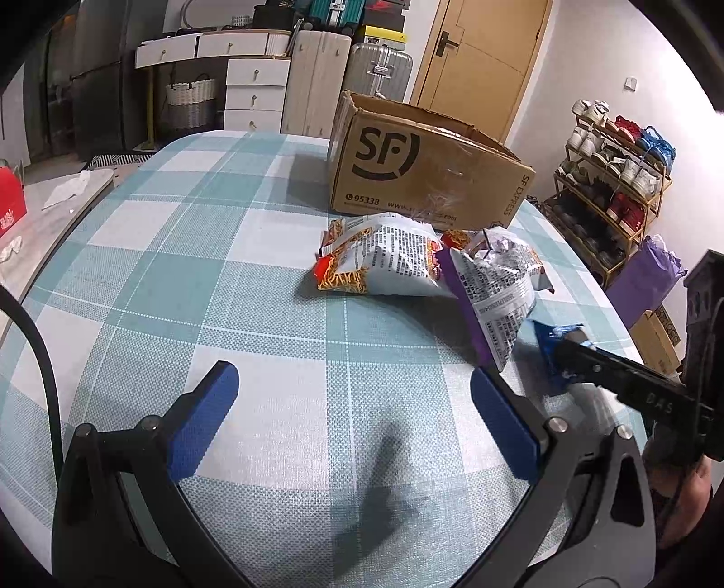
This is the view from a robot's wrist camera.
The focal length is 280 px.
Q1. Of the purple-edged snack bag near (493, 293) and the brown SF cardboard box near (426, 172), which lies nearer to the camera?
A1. The purple-edged snack bag

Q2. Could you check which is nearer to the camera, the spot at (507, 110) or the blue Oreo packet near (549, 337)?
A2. The blue Oreo packet near (549, 337)

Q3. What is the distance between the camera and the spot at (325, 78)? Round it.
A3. 120 centimeters

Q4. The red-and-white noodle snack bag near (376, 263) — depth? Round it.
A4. 17 centimeters

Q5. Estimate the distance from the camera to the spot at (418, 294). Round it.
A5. 18 centimeters

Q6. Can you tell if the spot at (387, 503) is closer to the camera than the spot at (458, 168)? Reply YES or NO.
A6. YES

